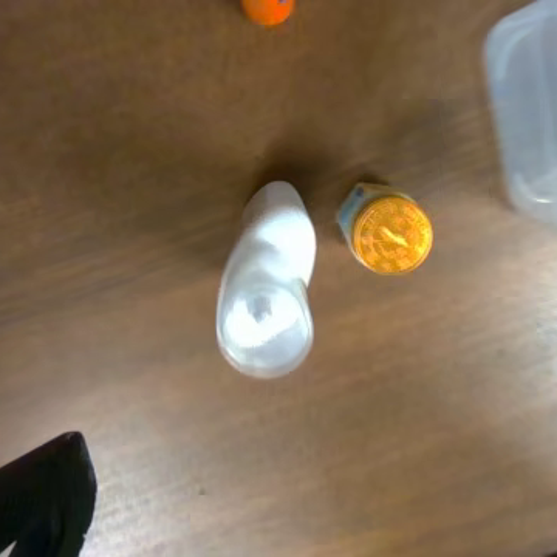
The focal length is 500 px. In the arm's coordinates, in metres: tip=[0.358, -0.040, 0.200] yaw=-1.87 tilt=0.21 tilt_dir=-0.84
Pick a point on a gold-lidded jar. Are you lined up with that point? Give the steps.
Gold-lidded jar: pixel (386, 232)
Spot straight below the gripper: (313, 319)
Error right in the image ≈ 0.040 m
Error up in the image ≈ 0.013 m
Image right, in the arm's axes = (cos(yaw), sin(yaw)) = (cos(-1.87), sin(-1.87)) = (-0.295, -0.956)
Image up, in the arm's axes = (-sin(yaw), cos(yaw)) = (0.956, -0.295)
Move = error right * image right + error up * image up = 0.040 * (-0.295, -0.956) + 0.013 * (0.956, -0.295) = (0.001, -0.042) m
New position = tip + move = (0.358, -0.040) + (0.001, -0.042) = (0.359, -0.082) m
Distance to move = sqrt(0.001^2 + (-0.042)^2) = 0.042 m
Lined up (within 0.02 m)? 0.042 >= 0.02, so no
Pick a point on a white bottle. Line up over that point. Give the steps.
White bottle: pixel (266, 282)
Spot straight below the gripper: (313, 319)
Error right in the image ≈ -0.015 m
Error up in the image ≈ 0.012 m
Image right, in the arm's axes = (cos(yaw), sin(yaw)) = (cos(-1.87), sin(-1.87)) = (-0.295, -0.956)
Image up, in the arm's axes = (-sin(yaw), cos(yaw)) = (0.956, -0.295)
Move = error right * image right + error up * image up = -0.015 * (-0.295, -0.956) + 0.012 * (0.956, -0.295) = (0.016, 0.011) m
New position = tip + move = (0.358, -0.040) + (0.016, 0.011) = (0.374, -0.029) m
Distance to move = sqrt(0.016^2 + 0.011^2) = 0.019 m
Lined up before the move (within 0.02 m)? 0.019 < 0.02, so yes
